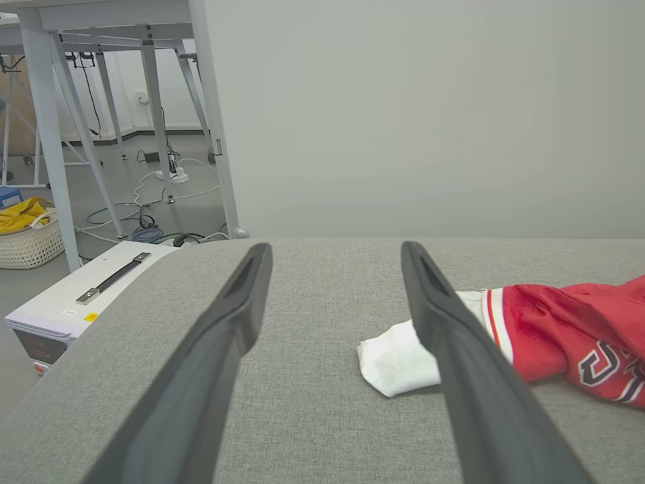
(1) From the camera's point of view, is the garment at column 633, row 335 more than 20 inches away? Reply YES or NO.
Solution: NO.
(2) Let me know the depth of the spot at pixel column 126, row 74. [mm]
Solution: 2691
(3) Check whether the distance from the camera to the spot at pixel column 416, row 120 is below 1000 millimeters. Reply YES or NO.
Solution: YES.
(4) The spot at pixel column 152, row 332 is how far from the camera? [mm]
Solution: 335
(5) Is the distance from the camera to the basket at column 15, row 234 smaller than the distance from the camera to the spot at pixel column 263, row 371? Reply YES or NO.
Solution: NO.
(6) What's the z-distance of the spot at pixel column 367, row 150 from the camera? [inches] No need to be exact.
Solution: 25
